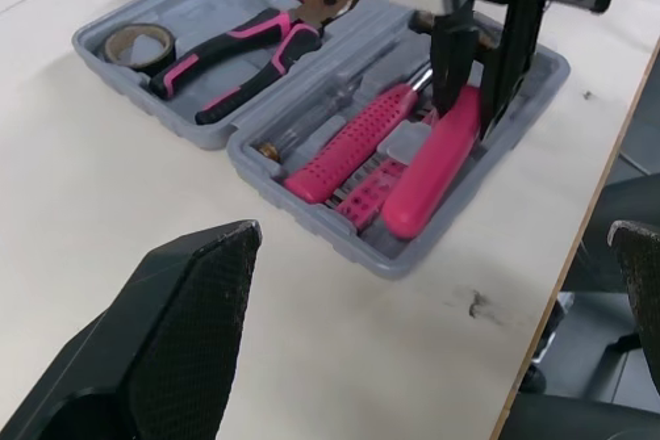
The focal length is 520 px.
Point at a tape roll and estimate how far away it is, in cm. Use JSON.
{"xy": [118, 45], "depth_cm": 31.3}
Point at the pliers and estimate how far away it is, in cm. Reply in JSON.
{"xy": [297, 29], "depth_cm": 32.6}
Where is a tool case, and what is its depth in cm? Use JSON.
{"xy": [370, 51], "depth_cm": 32.8}
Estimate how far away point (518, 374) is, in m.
0.238
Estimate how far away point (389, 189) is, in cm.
26.6
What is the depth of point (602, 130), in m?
0.330
